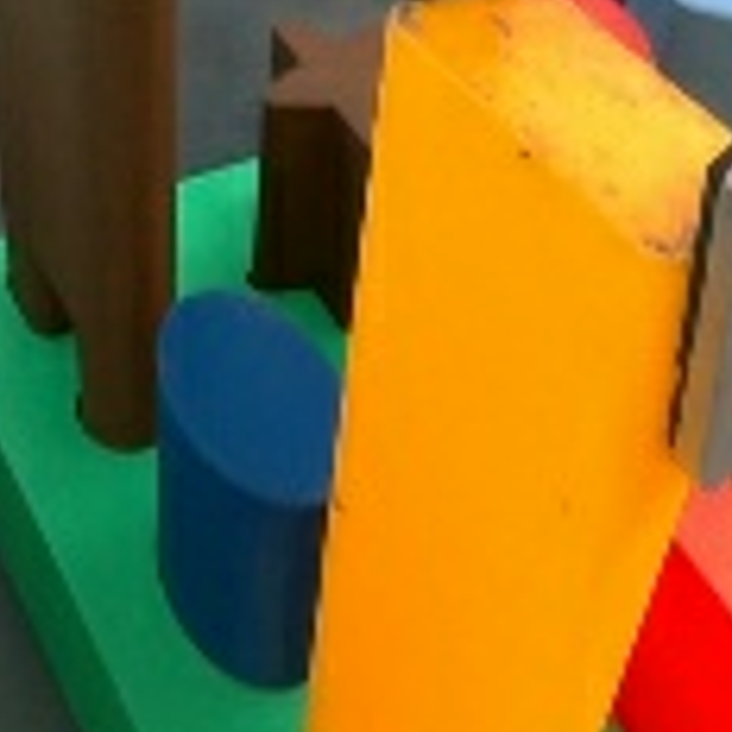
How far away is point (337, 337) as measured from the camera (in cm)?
28.8

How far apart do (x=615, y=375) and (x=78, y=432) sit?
7.51 inches

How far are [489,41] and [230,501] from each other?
0.099 metres

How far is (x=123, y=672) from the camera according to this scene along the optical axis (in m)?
0.234

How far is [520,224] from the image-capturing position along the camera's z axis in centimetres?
12.2

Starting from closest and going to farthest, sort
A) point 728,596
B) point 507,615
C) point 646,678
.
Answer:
point 507,615, point 728,596, point 646,678

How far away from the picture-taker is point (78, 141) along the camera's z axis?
22.6 centimetres

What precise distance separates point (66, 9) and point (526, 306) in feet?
0.413

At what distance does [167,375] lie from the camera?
0.217 metres

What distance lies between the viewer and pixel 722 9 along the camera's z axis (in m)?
0.253

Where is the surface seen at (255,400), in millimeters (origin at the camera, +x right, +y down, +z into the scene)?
(-23, 6, 219)

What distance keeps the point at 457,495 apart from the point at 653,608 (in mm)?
97

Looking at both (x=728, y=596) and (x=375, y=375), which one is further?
(x=728, y=596)

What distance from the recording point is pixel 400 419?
0.151 metres

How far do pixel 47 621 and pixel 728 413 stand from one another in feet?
0.687

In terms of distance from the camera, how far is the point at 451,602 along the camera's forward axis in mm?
151

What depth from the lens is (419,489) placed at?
0.496 feet

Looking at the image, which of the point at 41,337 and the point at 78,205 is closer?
the point at 78,205

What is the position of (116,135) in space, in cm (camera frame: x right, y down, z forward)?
(-5.2, -3.6, 22.3)

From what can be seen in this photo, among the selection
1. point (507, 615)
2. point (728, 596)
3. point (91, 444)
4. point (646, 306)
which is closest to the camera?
point (646, 306)

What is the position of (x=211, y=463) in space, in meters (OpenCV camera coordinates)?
(-0.030, 0.015, 0.206)

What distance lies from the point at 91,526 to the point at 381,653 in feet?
0.367

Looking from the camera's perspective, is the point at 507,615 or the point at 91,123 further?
the point at 91,123
